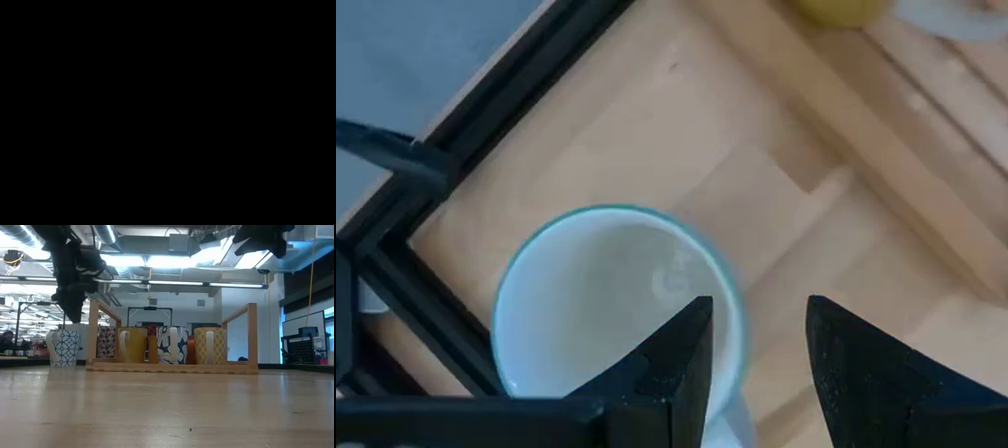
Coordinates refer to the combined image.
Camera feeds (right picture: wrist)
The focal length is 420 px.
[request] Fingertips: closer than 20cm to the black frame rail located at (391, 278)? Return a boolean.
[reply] False
